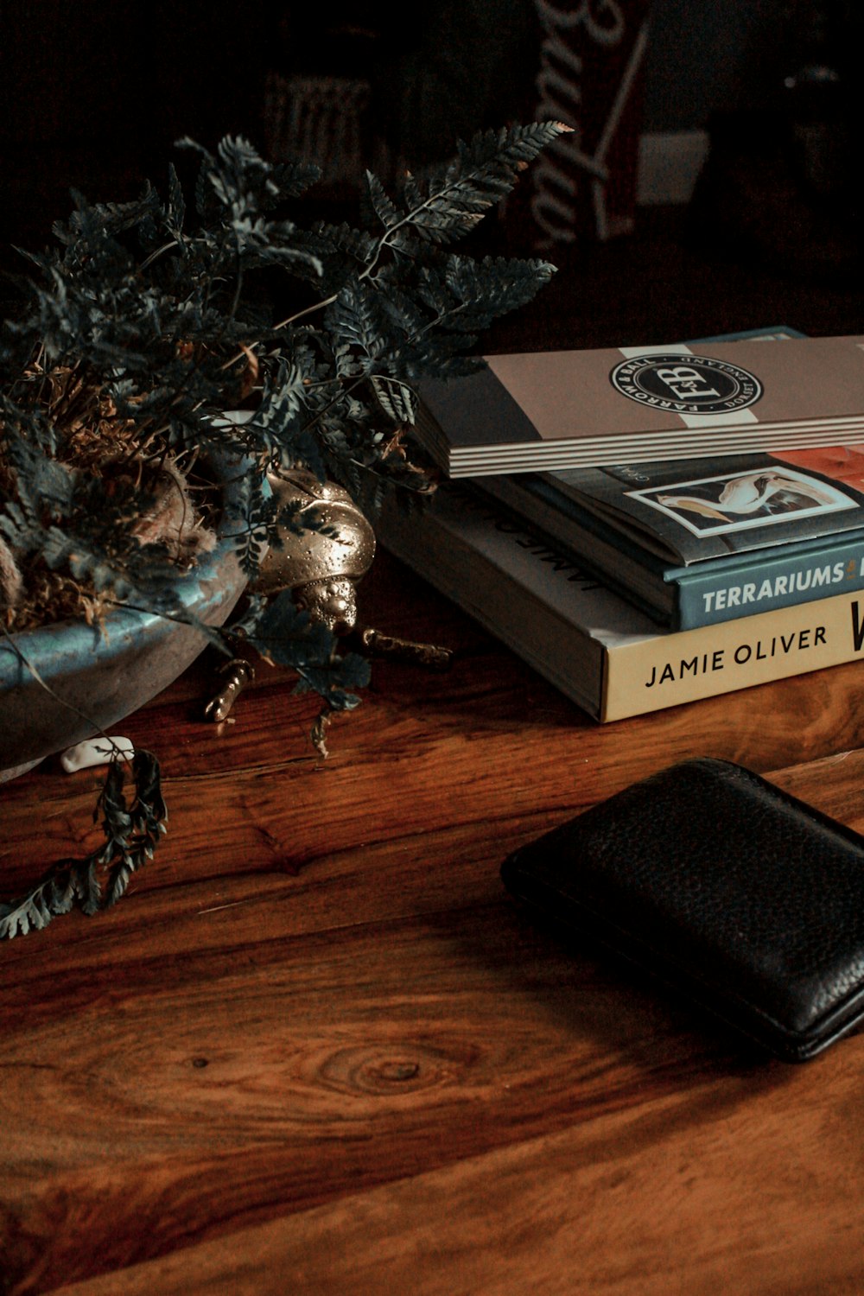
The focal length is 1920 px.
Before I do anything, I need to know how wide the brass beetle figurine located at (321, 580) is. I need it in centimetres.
7.6 centimetres
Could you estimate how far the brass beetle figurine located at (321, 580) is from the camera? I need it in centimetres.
70.2 centimetres
